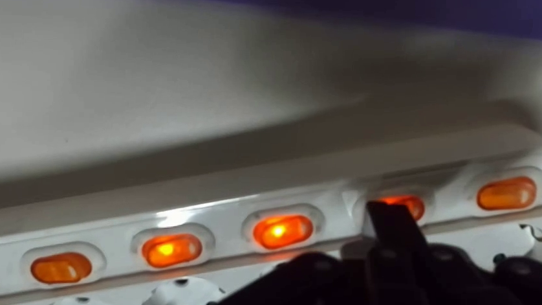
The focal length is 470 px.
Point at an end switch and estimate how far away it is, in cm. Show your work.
Position in the image: (507, 192)
Edges: (476, 196), (537, 191)
Apparent span = sqrt((537 - 476)**2 + (196 - 191)**2) = 61 px
Real span ~ 2.3 cm
Depth = focal length * real span / apparent span = 470 * 2.3 / 61 = 17.7 cm
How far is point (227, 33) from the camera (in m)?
0.183
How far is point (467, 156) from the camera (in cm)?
16.7
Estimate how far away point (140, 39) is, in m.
0.181
